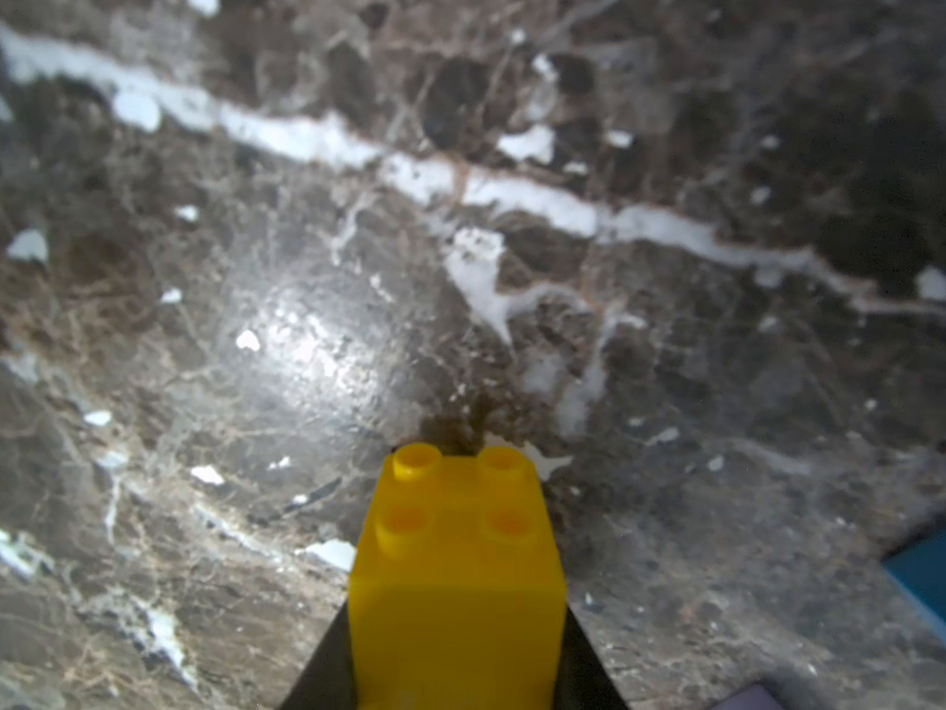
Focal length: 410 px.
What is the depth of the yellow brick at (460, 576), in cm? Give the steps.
Physical span ≈ 3.2 cm
Edge pixels: (349, 576), (563, 576)
Span in pixels = 563 - 349 = 214 px
Depth = focal length × physical span / span in pixels = 410 × 3.2 / 214 = 6.1 cm
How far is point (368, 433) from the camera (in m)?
0.089
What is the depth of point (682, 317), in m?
0.077
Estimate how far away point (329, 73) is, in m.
0.068
